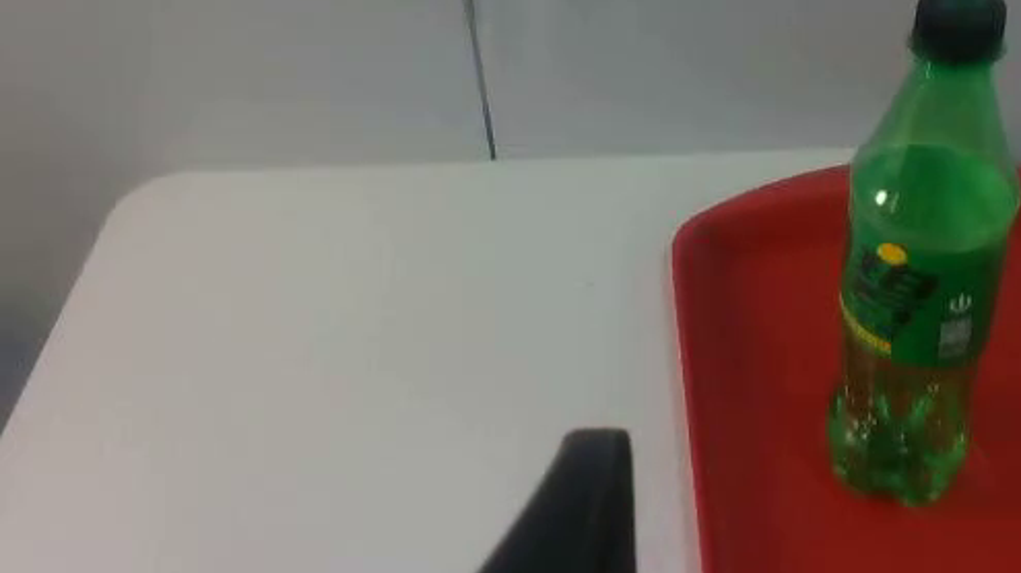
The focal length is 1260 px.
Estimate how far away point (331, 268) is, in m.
0.66
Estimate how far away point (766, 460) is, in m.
0.56
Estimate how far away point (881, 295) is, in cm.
46.3
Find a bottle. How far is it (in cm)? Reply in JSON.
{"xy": [933, 180], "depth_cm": 43.9}
